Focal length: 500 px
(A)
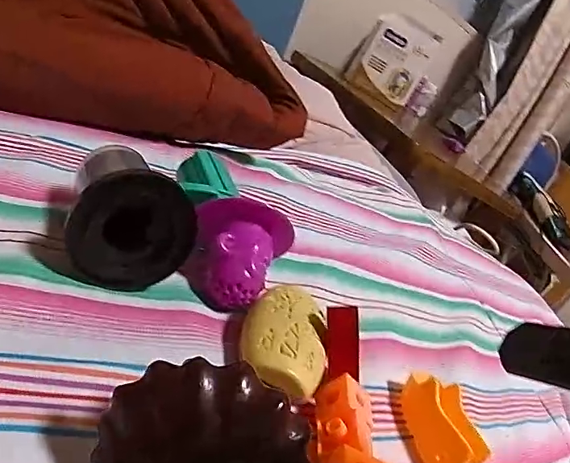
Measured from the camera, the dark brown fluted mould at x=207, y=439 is 0.10 meters away.
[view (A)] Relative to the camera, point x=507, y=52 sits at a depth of 1.51 meters.
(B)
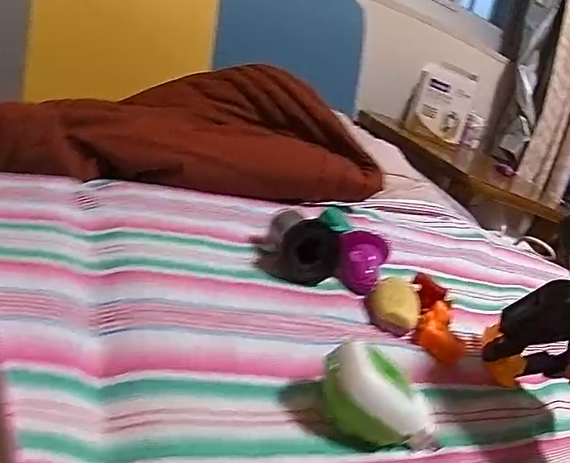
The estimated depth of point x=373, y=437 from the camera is 0.27 meters.
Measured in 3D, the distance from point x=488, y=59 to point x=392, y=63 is 0.45 meters.
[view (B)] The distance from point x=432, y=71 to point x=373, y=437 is 1.29 meters.
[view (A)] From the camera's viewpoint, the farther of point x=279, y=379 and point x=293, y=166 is point x=293, y=166.
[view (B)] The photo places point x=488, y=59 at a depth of 1.68 meters.
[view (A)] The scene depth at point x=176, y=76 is 0.36 meters.
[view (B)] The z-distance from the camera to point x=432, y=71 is 1.34 meters.
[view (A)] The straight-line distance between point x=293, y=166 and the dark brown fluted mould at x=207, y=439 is 0.39 meters.
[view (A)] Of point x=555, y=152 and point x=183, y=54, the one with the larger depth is point x=555, y=152.
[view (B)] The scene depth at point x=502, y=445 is 0.32 meters.
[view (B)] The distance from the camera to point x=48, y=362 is 0.25 meters.
